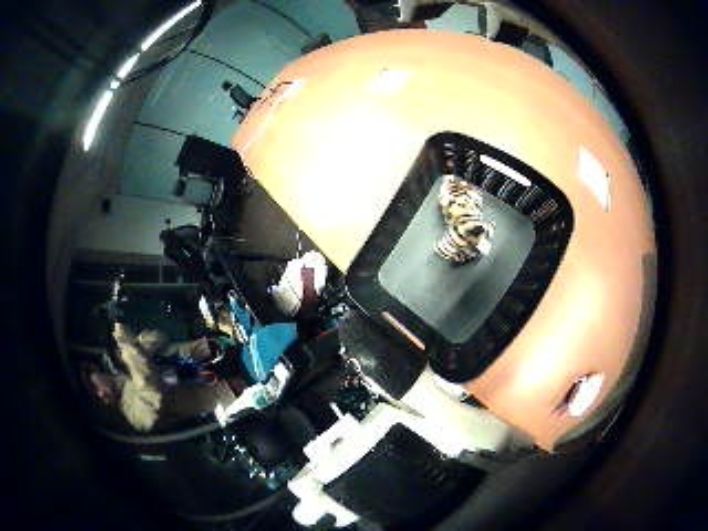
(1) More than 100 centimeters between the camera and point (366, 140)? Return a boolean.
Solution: False
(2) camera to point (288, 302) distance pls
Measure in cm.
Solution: 119.1 centimeters
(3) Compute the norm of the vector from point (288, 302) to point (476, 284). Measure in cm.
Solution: 118.4 centimeters
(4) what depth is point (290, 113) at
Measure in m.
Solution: 0.748 meters
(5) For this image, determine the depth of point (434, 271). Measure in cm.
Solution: 35.3 centimeters
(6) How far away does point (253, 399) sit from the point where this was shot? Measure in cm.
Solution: 45.2 centimeters
